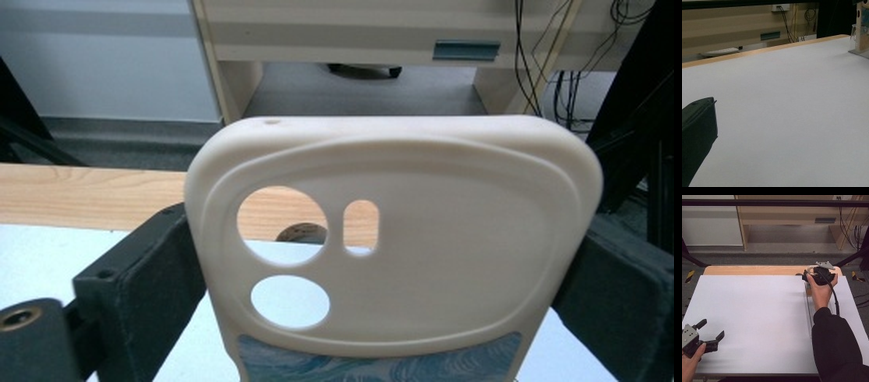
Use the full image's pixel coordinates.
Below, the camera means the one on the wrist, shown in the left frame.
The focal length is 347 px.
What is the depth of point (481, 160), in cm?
6.4
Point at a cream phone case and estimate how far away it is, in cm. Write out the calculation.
Pixel: (398, 239)
Edges: (196, 249), (576, 249)
Span in the image = 576 - 196 = 380 px
Real span ≈ 8.3 cm
Distance = focal length * real span / span in the image = 347 * 8.3 / 380 = 7.6 cm
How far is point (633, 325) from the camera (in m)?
0.064
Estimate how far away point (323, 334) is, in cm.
8.4
